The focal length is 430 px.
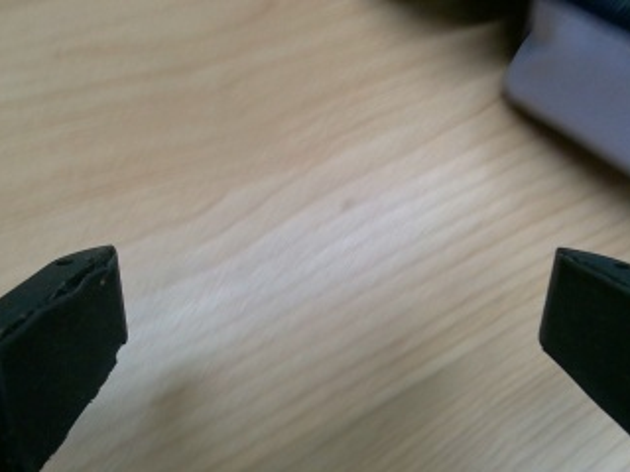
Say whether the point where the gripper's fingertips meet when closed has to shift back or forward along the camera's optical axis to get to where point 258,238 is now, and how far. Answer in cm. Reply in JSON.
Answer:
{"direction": "forward", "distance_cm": 2.1}

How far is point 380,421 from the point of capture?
4.41 inches

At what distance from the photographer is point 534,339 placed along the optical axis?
12.8cm

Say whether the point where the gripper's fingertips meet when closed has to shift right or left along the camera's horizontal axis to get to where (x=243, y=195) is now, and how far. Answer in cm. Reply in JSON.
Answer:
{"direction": "left", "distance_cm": 2.6}

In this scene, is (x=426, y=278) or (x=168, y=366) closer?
(x=168, y=366)

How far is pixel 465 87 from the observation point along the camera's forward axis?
181mm

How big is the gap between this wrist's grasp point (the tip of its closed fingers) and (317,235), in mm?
25

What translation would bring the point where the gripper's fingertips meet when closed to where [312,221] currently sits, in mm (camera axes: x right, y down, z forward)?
(-3, -12, 26)

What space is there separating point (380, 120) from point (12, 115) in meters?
0.14

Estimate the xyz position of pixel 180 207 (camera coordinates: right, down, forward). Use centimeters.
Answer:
(-4.4, -0.9, 13.8)

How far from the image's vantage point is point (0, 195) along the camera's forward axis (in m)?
0.13

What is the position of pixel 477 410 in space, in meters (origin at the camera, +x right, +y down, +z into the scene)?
(0.043, 0.047, 0.116)

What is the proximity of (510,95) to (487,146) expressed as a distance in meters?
0.02

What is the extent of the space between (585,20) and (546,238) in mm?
70

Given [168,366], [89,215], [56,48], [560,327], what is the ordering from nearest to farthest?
[560,327]
[168,366]
[89,215]
[56,48]

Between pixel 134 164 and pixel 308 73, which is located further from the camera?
pixel 308 73

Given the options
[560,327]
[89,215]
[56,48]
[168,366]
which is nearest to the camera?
[560,327]

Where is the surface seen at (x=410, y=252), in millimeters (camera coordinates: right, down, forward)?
(30, 5, 138)

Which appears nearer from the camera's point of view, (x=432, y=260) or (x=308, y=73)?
(x=432, y=260)

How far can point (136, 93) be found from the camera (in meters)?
0.16

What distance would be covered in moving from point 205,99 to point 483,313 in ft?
0.41

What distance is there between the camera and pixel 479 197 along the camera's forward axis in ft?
0.50

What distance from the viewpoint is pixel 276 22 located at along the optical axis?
19.1cm

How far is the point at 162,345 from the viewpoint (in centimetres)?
11.5

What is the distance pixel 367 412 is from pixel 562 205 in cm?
10.1

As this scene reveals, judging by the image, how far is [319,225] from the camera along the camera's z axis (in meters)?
0.14

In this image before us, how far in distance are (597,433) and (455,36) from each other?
164mm
